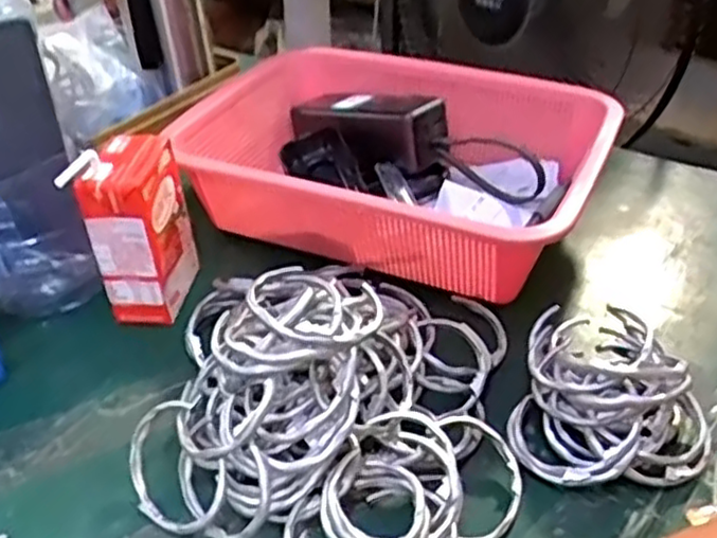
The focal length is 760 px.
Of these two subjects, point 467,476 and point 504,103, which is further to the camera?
point 504,103

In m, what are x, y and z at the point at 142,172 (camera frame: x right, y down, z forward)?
(-0.129, -0.058, 0.451)

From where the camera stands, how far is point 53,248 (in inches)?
20.40

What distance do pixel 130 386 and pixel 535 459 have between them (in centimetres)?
24.1

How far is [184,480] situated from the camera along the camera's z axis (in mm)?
390

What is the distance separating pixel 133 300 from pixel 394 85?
0.307 meters

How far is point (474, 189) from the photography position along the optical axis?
0.562 m

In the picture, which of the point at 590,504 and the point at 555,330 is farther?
the point at 555,330

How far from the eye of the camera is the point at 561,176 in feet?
1.903

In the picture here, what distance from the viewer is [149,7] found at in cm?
63.6

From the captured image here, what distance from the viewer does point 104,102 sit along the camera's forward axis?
680 mm

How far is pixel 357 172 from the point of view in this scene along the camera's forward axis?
564 mm

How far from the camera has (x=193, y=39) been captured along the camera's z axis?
2.209ft

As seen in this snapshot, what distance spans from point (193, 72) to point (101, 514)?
1.411ft

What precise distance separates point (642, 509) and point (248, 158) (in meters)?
0.412

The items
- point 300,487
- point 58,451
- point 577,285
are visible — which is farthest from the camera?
point 577,285

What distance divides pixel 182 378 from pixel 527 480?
0.208 metres

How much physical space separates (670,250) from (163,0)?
459mm

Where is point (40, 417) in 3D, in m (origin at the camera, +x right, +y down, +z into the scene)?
(-0.187, 0.087, 0.443)

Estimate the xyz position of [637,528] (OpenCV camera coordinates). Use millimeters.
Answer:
(137, 128, 373)

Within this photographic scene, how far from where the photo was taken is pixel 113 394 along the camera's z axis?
0.454 metres

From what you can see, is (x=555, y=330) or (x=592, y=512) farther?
(x=555, y=330)

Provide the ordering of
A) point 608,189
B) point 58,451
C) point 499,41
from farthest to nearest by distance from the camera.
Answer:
1. point 499,41
2. point 608,189
3. point 58,451
